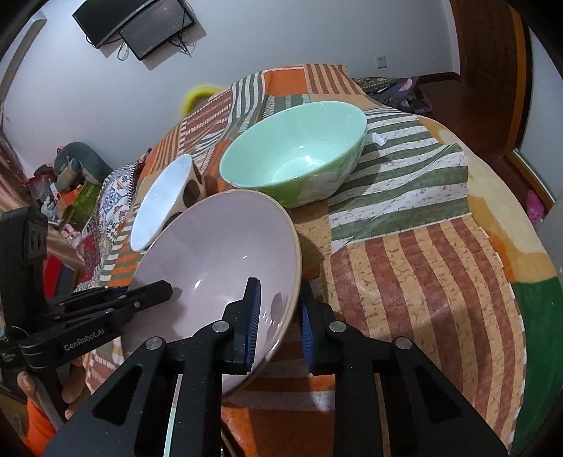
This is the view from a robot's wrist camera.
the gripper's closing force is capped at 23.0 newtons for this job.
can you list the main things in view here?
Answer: bowls, patterned cloth, black gripper, wooden door
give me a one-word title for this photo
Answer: bowls
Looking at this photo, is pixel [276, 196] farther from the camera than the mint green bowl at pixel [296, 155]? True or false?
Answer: False.
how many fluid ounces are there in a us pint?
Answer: there are 16 us fluid ounces in a us pint.
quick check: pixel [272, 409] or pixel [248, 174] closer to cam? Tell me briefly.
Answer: Pixel [272, 409], it seems.
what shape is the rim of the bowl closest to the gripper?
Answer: its rim is round, though it looks oval from this angle.
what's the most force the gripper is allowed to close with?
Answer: it can close with at most 23.0 newtons.
